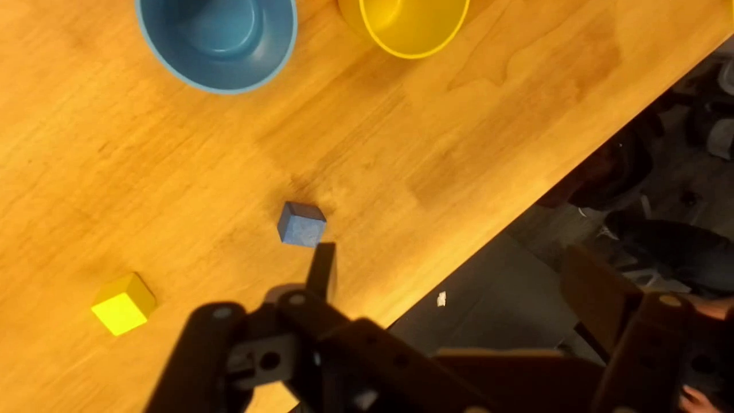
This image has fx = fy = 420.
What's the dark-blue block's width?
1) 19 mm
2) 41 mm
3) 89 mm
2) 41 mm
Ranking the blue cup at pixel column 220, row 41 and the dark-blue block by distance from the camera, which comes out farther?
1) the blue cup
2) the dark-blue block
2) the dark-blue block
